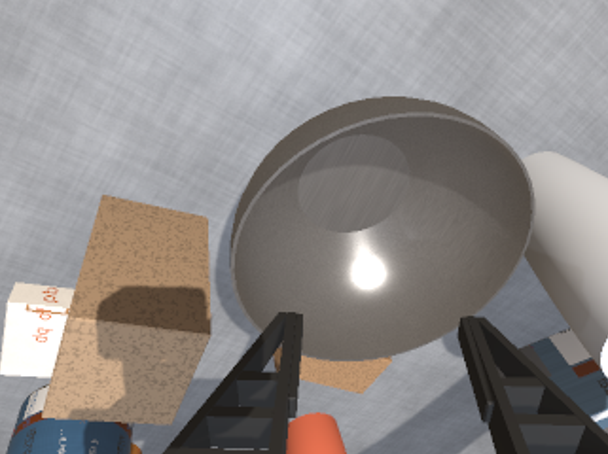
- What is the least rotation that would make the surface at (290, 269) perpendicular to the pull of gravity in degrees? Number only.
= 48
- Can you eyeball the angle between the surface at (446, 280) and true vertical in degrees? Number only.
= 22
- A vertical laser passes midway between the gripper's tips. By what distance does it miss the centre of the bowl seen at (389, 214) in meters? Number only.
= 0.099
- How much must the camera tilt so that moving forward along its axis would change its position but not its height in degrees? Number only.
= 51
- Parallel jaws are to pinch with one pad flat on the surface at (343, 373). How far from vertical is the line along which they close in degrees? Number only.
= 0
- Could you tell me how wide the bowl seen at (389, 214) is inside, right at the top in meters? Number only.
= 0.150
